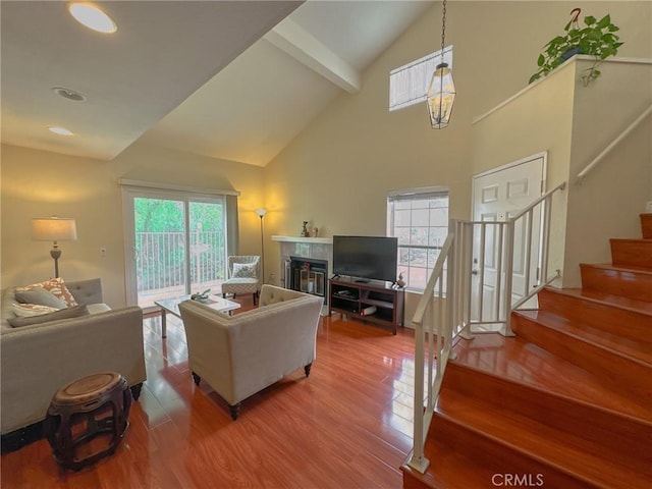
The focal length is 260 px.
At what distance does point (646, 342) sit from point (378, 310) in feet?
8.82

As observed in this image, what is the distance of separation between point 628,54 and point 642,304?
206cm

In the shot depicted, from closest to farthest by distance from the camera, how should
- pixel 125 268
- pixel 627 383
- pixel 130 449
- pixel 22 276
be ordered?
pixel 627 383, pixel 130 449, pixel 22 276, pixel 125 268

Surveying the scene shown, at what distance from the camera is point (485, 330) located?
218cm

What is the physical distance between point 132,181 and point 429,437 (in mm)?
4948

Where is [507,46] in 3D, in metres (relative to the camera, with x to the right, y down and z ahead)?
(1.97, -2.14, 2.81)

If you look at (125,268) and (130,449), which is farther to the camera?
(125,268)

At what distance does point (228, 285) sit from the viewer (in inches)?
185

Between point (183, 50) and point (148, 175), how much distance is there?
11.7 ft

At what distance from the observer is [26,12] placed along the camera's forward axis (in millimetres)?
1196

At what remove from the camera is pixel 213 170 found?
5129mm

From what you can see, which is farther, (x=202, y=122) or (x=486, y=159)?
(x=202, y=122)

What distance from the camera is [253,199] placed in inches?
227

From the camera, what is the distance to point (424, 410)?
1421 millimetres

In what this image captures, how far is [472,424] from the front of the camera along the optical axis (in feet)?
4.38

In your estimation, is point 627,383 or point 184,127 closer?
point 627,383

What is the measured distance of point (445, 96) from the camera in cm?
196

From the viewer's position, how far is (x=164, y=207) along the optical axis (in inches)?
181

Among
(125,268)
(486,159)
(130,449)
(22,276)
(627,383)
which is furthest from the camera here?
(125,268)

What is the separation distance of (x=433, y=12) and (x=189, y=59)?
3.39m

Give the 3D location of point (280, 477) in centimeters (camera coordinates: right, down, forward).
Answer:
(-26, 134, 150)

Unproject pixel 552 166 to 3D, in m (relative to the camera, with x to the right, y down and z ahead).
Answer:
(1.78, -0.61, 2.05)

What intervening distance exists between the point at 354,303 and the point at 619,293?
2841 millimetres
